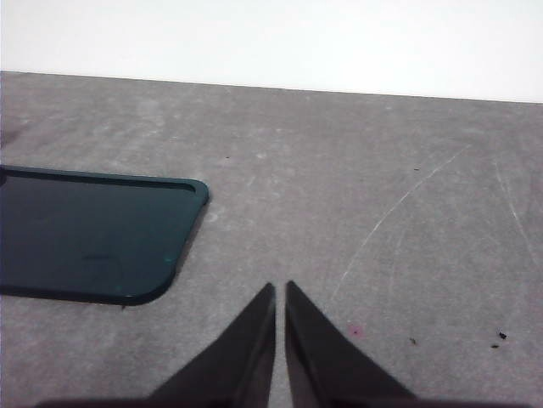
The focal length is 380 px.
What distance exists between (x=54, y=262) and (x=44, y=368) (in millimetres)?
93

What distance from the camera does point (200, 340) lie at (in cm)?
24.3

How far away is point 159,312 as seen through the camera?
260 mm

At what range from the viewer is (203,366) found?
0.249 feet

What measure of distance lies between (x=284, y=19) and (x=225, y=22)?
0.324 ft

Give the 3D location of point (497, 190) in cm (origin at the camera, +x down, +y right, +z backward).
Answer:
(-1.3, 23.8, -41.7)

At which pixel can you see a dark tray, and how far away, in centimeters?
[89,246], 30.8 centimeters

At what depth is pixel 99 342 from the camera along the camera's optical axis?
0.783 feet

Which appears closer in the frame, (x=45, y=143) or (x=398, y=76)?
(x=45, y=143)

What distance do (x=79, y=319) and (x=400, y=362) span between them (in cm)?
20.7

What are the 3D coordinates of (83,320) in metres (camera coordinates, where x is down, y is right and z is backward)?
(0.077, -0.128, -0.253)

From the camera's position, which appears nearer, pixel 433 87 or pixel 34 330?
pixel 34 330

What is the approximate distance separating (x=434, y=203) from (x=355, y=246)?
11.9 cm

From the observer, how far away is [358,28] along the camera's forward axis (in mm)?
627

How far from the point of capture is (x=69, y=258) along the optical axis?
0.968 ft

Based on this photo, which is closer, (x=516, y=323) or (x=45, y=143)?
(x=516, y=323)

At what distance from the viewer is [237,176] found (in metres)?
0.42

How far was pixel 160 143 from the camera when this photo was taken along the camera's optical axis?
19.07 inches
